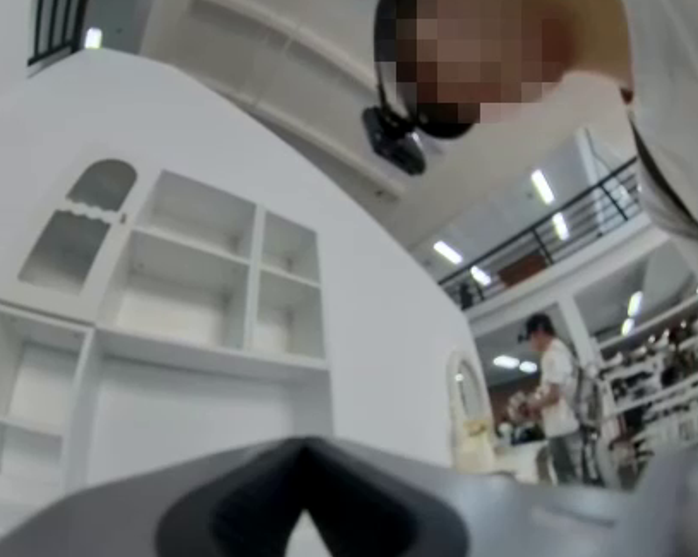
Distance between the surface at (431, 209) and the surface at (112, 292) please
Roughly 6300 millimetres in a straight line.

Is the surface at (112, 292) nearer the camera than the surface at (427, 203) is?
Yes

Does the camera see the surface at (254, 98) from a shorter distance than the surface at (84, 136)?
No

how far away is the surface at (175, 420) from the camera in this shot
The camera is 598 millimetres from the surface at (175, 420).

